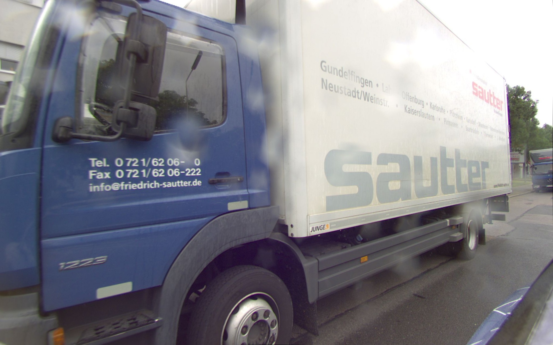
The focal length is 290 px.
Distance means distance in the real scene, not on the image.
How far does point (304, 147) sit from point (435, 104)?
105 inches

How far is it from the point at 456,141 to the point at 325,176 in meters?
3.15

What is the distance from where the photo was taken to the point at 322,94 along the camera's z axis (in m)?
2.41

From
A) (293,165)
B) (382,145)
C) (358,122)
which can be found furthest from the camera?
(382,145)

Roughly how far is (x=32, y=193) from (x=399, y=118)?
10.6ft

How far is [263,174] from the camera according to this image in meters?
2.13

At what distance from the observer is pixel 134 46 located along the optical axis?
154cm

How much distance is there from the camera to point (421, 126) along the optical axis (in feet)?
11.8

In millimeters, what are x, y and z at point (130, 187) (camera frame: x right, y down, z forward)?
(-749, 91, 1510)

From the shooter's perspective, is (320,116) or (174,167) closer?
(174,167)

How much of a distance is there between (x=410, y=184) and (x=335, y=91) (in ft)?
5.22

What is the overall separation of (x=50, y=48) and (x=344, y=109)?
6.88ft

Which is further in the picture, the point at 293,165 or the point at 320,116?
the point at 320,116

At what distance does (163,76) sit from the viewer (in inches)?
61.9

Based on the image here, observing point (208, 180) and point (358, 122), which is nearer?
point (208, 180)

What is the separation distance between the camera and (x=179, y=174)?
5.50ft

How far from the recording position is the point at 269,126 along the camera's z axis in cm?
219

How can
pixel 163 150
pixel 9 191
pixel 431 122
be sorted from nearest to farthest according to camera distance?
pixel 9 191, pixel 163 150, pixel 431 122

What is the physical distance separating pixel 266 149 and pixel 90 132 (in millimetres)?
1101

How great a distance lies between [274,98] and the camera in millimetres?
2405

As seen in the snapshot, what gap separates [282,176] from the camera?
2.30 metres

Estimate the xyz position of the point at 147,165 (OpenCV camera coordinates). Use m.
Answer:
(-0.71, -0.02, 1.60)

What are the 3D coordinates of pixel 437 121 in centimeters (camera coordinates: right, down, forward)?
(229, -64, 396)
